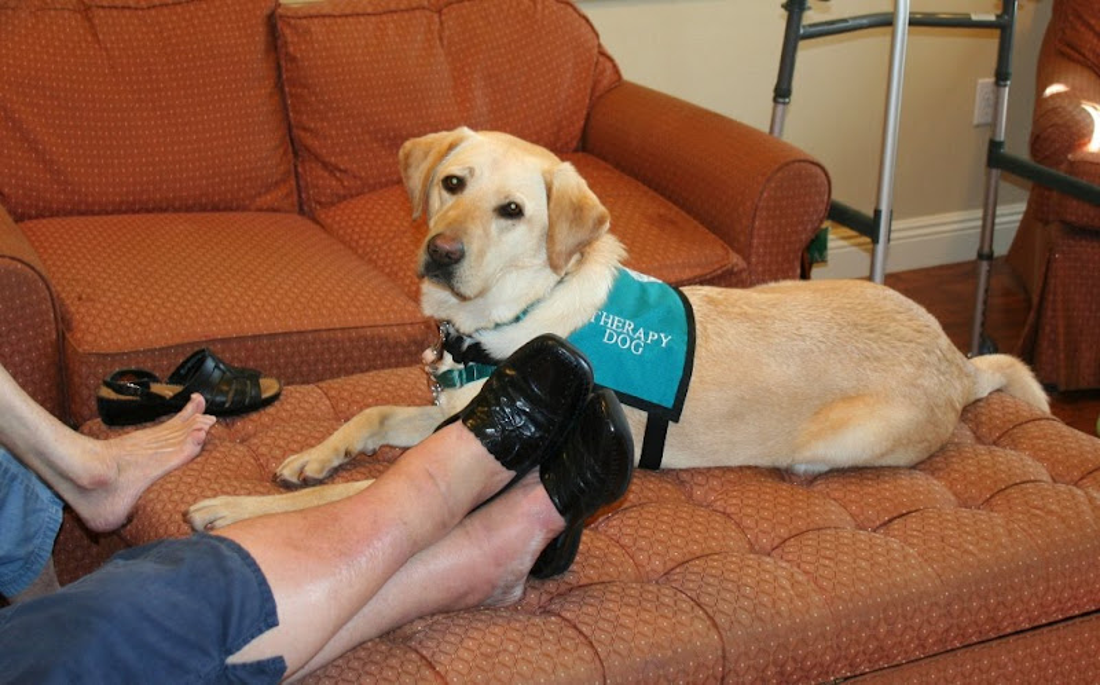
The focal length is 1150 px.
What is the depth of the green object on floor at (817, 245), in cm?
338.3
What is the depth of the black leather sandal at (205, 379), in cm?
217.4
